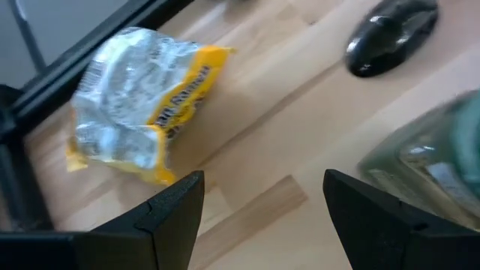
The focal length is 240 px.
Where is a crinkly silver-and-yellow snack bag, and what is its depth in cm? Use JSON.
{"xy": [142, 112], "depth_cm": 15.9}
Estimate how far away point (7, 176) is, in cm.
22.4
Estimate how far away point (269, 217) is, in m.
0.178
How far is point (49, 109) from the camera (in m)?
0.240
